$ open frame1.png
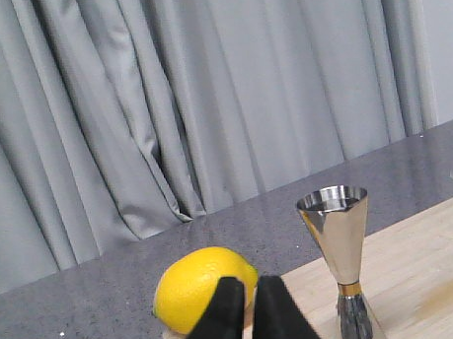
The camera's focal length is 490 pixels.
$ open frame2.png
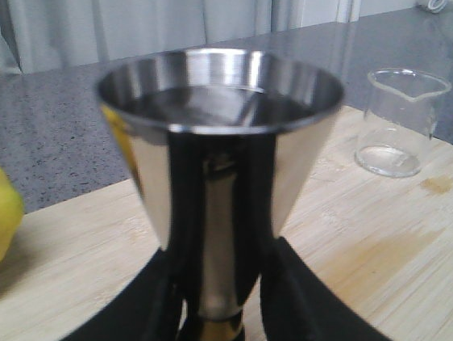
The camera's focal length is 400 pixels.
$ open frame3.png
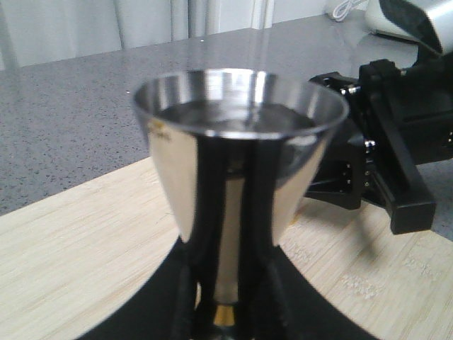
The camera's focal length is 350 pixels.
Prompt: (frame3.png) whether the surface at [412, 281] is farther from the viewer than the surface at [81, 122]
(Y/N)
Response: N

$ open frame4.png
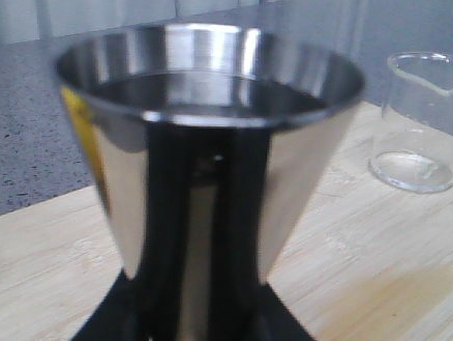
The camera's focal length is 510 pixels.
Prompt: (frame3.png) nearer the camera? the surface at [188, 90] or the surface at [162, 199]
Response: The surface at [188, 90]

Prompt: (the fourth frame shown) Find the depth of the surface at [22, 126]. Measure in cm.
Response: About 35.6 centimeters

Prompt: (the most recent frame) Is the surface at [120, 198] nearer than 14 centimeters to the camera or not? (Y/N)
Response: Y

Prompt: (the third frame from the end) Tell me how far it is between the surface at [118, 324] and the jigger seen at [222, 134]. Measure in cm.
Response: About 4.1 centimeters

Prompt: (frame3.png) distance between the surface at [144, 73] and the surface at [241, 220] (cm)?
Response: About 48.7 centimeters

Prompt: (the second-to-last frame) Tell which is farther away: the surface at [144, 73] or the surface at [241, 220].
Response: The surface at [144, 73]

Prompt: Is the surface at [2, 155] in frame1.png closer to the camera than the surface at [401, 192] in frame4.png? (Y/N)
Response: N

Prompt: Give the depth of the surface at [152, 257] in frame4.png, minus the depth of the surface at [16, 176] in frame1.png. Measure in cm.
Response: -61.6 centimeters

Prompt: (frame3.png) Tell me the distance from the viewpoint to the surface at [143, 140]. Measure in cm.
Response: About 36.1 centimeters

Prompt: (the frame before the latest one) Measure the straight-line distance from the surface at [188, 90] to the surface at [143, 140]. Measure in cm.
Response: About 27.2 centimeters

